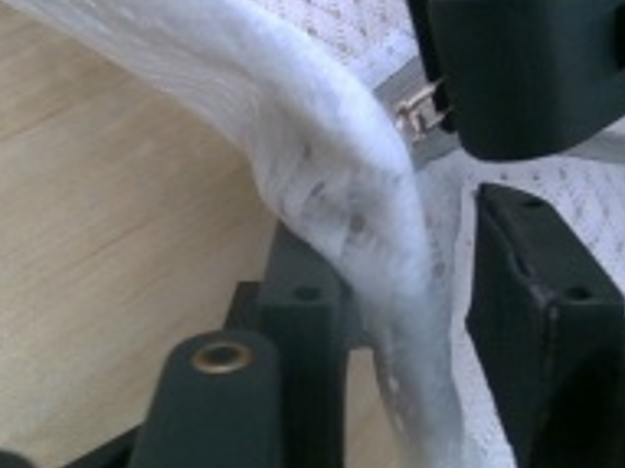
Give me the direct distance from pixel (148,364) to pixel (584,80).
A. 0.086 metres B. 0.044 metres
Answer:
A
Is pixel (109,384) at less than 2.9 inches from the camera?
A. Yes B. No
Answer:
B
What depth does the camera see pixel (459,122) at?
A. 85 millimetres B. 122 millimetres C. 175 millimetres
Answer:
A
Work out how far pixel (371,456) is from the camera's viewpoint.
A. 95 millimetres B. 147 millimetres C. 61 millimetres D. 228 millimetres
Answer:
B
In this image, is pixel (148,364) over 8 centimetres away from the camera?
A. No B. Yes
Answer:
B
